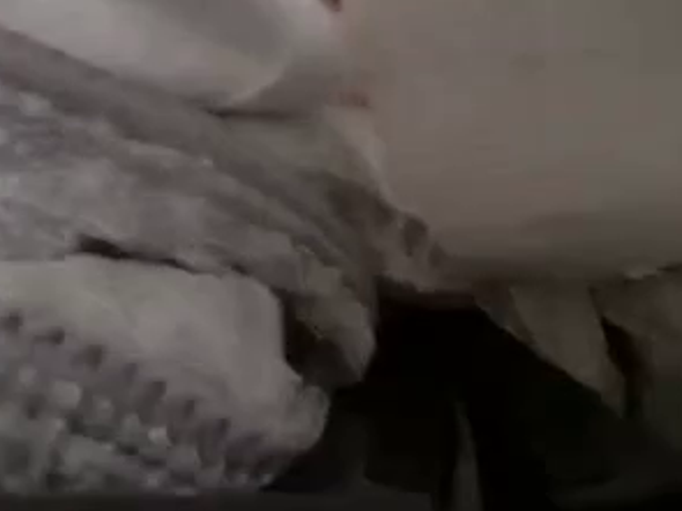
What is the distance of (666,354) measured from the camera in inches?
3.99

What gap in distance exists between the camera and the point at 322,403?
3.00 inches

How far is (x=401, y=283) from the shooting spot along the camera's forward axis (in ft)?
0.314

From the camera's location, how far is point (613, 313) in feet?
0.337

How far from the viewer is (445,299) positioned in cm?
9.9

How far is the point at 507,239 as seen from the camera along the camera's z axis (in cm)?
9.1
